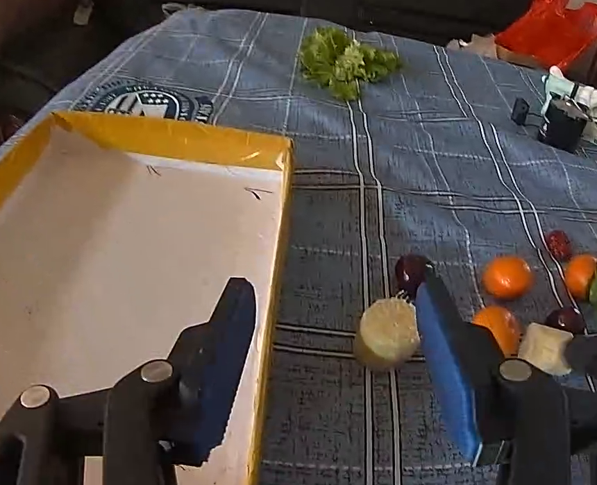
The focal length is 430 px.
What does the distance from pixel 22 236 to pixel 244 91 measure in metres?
0.300

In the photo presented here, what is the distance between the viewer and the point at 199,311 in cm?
25.6

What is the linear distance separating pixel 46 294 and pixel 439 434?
0.250 metres

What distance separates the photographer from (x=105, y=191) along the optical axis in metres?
0.321

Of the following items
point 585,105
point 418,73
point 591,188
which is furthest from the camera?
point 418,73

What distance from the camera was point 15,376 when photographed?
0.198 m

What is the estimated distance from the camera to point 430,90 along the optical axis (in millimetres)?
536

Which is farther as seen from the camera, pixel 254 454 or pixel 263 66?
pixel 263 66

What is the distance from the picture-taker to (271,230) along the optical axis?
0.314m

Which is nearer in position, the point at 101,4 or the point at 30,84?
the point at 30,84

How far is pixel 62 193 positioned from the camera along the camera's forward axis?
31.0cm

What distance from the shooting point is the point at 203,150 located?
13.64 inches

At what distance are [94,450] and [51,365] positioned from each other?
0.175m

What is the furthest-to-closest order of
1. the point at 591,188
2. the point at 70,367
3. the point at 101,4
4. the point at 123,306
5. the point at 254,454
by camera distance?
the point at 101,4 → the point at 591,188 → the point at 123,306 → the point at 70,367 → the point at 254,454

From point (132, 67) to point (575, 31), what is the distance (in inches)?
47.20

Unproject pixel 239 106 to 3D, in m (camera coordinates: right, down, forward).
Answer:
(-0.065, -0.144, 0.439)

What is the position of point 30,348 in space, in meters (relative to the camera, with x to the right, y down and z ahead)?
(-0.160, 0.069, 0.214)

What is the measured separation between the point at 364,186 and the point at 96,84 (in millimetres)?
330

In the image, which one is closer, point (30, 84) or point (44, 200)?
point (44, 200)

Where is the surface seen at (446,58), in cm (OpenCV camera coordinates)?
(23.9, -29.5, 61.8)

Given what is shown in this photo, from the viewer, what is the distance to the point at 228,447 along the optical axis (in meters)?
0.196

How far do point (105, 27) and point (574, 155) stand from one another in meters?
1.556

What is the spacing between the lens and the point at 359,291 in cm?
28.3
